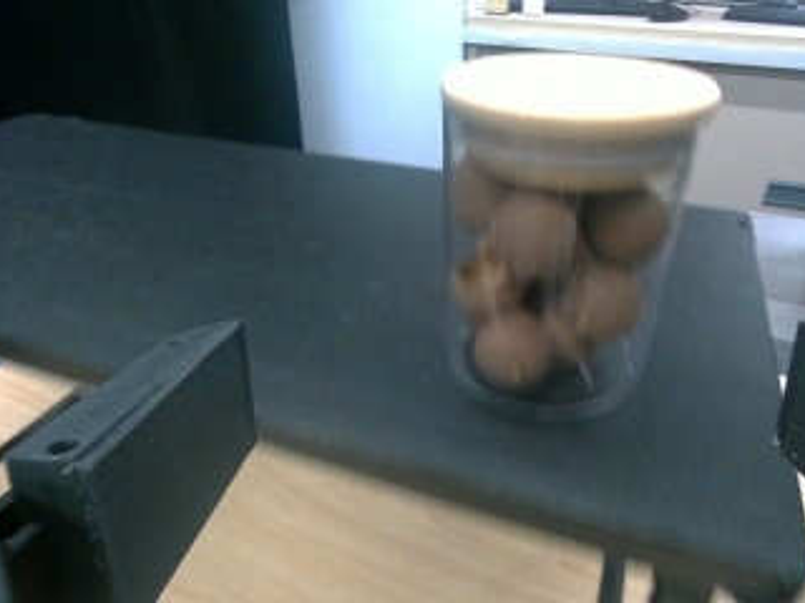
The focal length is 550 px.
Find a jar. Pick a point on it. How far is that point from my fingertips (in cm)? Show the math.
Where the fingertips would meet: pixel (507, 333), depth ≈ 11.2 cm
Jar: pixel (569, 124), depth ≈ 12.0 cm
Forward = object depth - fingertip depth = 12.0 - 11.2 = 0.8 cm
Right of the fingertips ≈ 1.4 cm
Down from the fingertips ≈ -4.5 cm
Straight-line distance = sqrt(forward^2 + right^2 + down^2) = sqrt(0.8^2 + 1.4^2 + (-4.5)^2) = 4.8 cm
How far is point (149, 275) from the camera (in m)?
0.233
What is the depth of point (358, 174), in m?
0.341
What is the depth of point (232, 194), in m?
0.308
